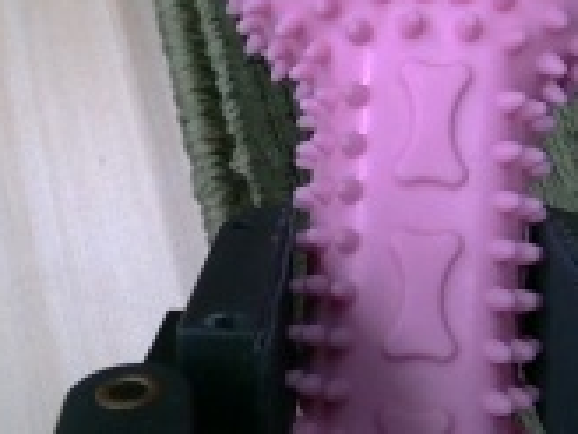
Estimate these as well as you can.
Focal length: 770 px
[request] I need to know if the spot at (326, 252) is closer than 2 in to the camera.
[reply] No.
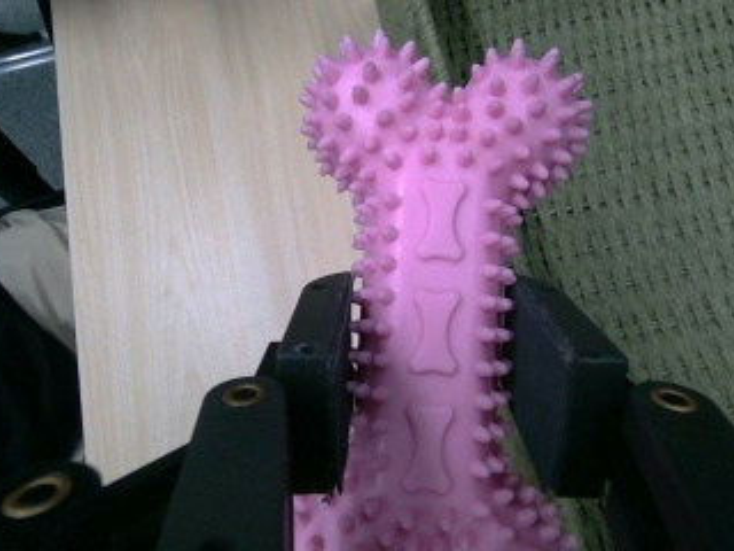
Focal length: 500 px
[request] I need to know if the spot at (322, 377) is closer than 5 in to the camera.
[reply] Yes.
